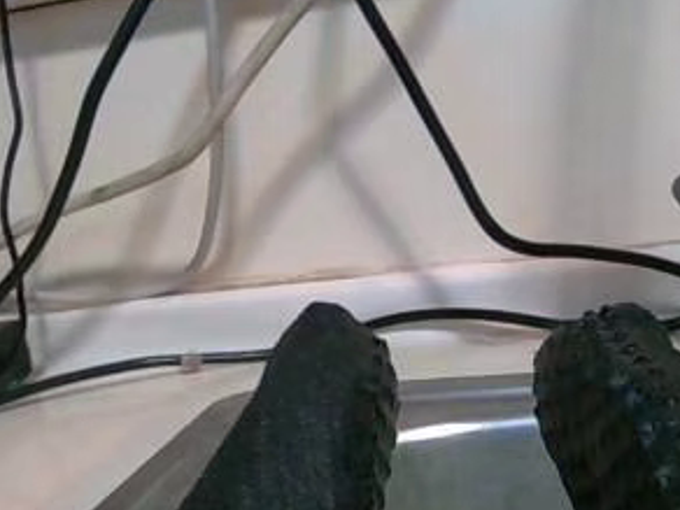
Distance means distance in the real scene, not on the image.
what is distance between the point at (180, 203) and the point at (338, 73)
No need to be exact.
11cm.
How much distance separates the camera from the point at (338, 73)? No need to be exact.
47cm.
Does the point at (66, 397) lie beyond 30cm of the camera? Answer yes or no.
Yes.
What is the distance between the point at (248, 329) and the point at (618, 378), measured point to point? No need to be exact.
43cm.
The point at (180, 203): more than 20cm from the lens or not? Answer yes or no.
Yes.
